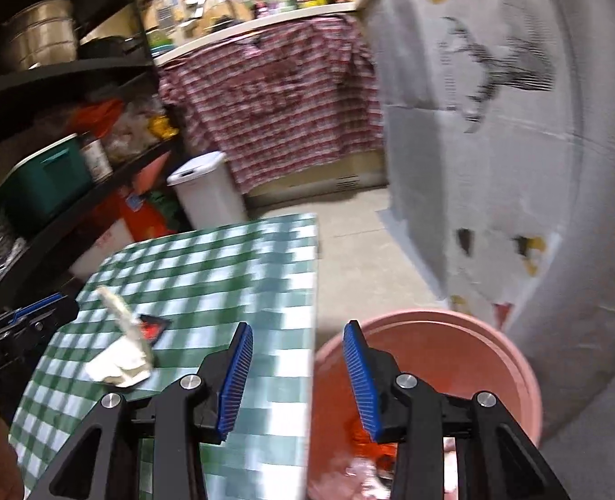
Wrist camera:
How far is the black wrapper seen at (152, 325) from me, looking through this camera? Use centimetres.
31.5 centimetres.
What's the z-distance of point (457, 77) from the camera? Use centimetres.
31.5 centimetres.
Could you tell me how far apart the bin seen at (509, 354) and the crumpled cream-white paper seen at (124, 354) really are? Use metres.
0.441 metres.
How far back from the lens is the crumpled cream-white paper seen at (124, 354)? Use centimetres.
26.2 centimetres.
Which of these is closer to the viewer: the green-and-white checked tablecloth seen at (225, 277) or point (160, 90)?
The green-and-white checked tablecloth seen at (225, 277).
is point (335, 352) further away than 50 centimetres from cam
No.
